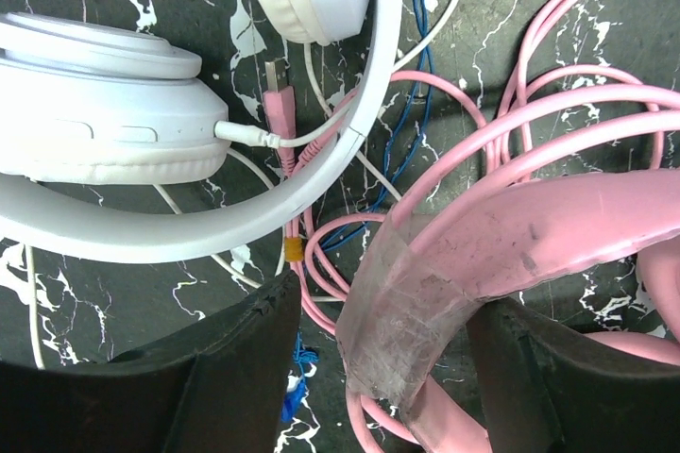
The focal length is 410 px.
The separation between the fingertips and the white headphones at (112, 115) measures 10.0 cm.
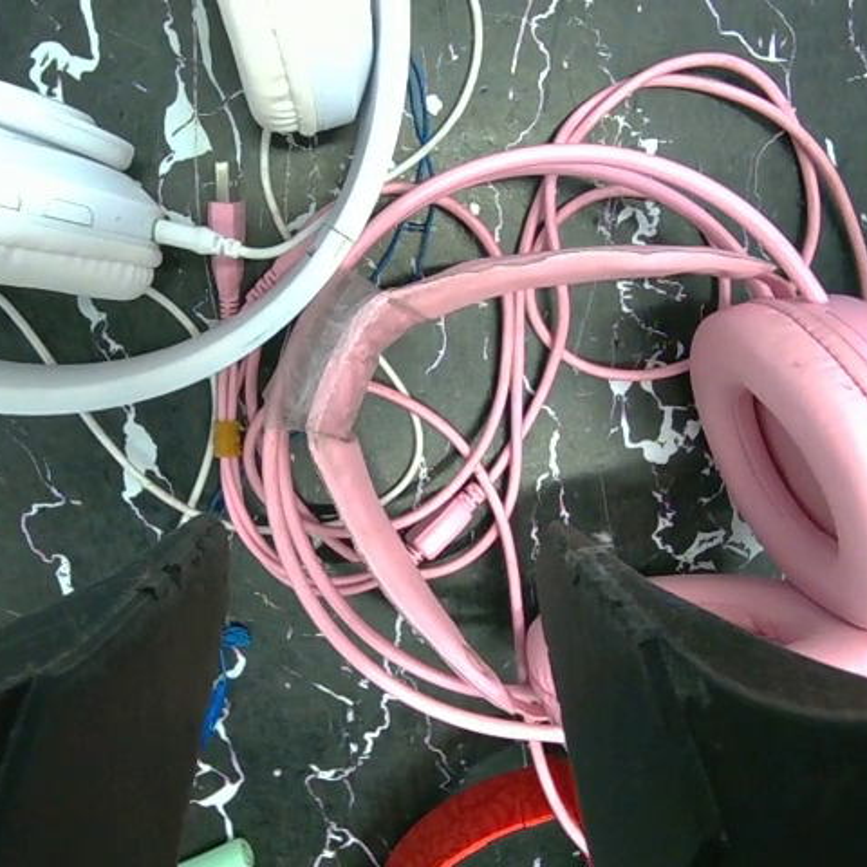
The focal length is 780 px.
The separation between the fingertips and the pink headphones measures 12.8 cm.
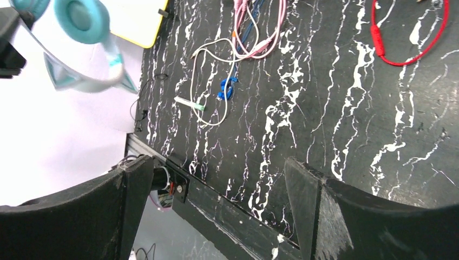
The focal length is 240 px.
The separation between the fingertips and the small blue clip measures 36.7 cm.
